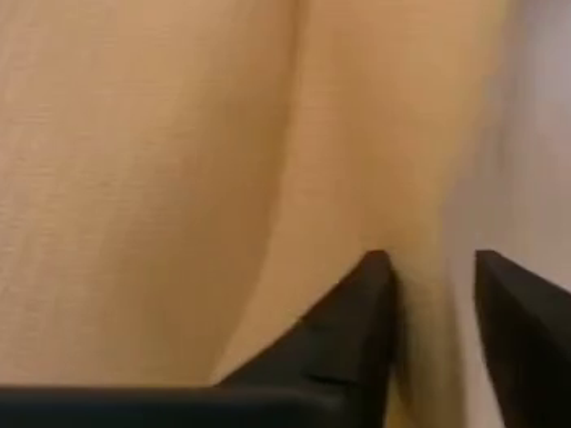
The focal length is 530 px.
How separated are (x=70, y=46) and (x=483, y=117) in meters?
0.123

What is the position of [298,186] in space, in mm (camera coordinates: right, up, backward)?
(4, 7, -137)

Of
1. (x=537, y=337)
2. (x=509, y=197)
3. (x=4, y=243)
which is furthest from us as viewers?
(x=509, y=197)

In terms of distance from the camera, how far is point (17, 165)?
5.16 inches

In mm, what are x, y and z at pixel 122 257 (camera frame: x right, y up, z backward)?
(-38, -10, -136)

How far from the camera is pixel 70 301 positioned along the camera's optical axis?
0.133 meters

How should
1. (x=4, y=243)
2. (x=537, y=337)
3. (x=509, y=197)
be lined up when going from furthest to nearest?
(x=509, y=197), (x=4, y=243), (x=537, y=337)

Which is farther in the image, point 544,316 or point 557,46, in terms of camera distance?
point 557,46

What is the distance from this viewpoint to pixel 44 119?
0.133 m

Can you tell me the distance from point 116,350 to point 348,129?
7.7 centimetres

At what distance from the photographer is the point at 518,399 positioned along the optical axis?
7.8 centimetres

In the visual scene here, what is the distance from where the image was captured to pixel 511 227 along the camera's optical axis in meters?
0.171

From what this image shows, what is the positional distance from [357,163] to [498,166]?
2.75 inches

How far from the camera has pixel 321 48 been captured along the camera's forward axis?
13.6 centimetres

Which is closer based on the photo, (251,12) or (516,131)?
(251,12)

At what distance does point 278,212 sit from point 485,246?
7.4 cm

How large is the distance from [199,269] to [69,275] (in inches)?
1.13

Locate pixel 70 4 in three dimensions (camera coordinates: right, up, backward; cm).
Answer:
(-5.1, 5.1, -13.5)

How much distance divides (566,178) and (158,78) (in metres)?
0.143

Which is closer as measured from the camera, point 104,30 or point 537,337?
point 537,337

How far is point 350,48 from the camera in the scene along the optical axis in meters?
0.130

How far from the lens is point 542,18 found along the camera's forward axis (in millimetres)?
179

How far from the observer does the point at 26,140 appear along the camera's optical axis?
0.432 feet
